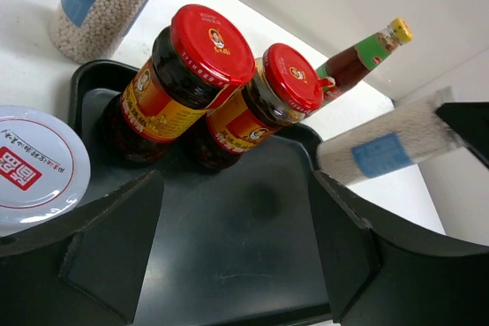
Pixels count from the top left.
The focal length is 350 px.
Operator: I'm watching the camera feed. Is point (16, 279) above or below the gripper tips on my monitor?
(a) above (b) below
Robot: b
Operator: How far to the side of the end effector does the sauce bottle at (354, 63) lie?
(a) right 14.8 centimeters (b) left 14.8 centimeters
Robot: a
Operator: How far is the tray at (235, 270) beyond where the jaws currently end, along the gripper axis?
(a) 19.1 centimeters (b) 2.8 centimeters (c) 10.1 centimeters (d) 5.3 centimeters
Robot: b
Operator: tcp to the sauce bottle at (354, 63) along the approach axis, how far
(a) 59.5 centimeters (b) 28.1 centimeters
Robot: b
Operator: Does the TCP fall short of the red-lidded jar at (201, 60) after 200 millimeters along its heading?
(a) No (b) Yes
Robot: a
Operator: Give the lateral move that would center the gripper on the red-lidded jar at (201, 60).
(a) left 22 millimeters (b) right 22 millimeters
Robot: a
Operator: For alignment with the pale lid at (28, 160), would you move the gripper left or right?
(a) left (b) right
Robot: a
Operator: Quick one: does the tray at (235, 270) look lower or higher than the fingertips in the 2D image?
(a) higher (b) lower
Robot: b
